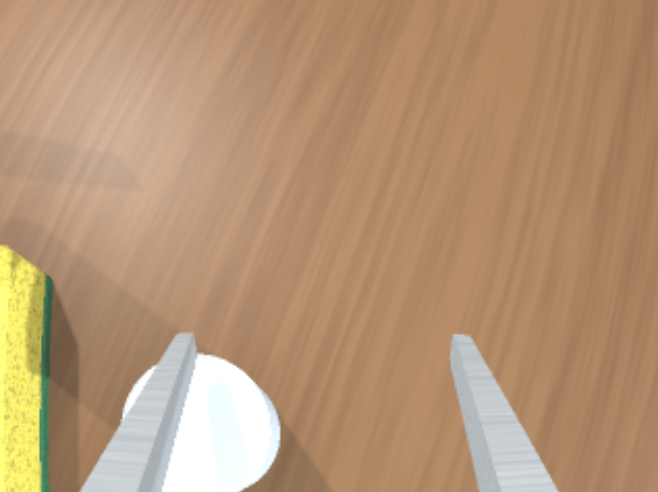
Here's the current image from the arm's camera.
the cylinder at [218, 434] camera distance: 14.9 centimeters
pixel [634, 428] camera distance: 18.9 centimeters
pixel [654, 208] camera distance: 21.3 centimeters
